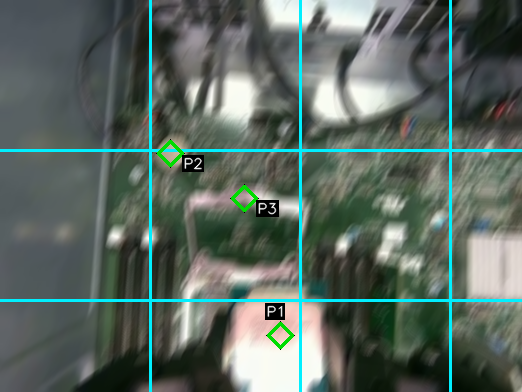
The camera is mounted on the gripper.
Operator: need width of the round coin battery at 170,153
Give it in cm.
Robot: 2.4 cm
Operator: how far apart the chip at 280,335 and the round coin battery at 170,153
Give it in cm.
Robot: 12.7 cm
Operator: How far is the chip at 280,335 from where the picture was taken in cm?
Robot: 14.9 cm
